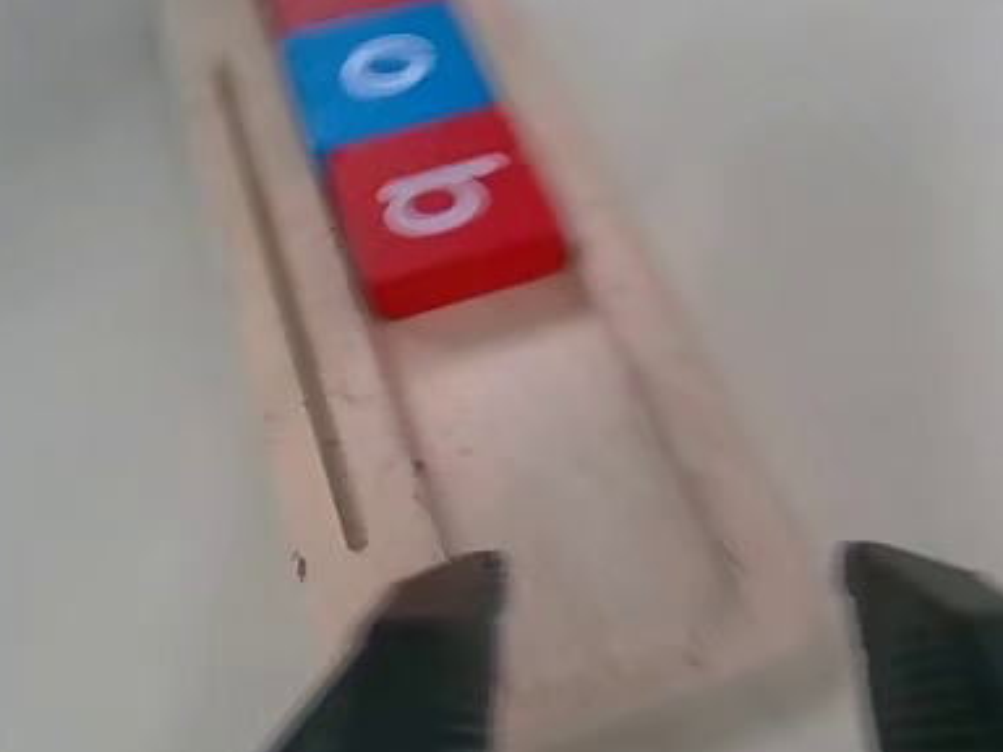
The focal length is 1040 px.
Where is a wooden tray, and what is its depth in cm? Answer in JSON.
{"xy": [549, 421], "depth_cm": 15.6}
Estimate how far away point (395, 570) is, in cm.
13.9
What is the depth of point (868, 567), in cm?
9.7
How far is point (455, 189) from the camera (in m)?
0.165
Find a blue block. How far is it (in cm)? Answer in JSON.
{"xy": [382, 74], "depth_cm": 17.8}
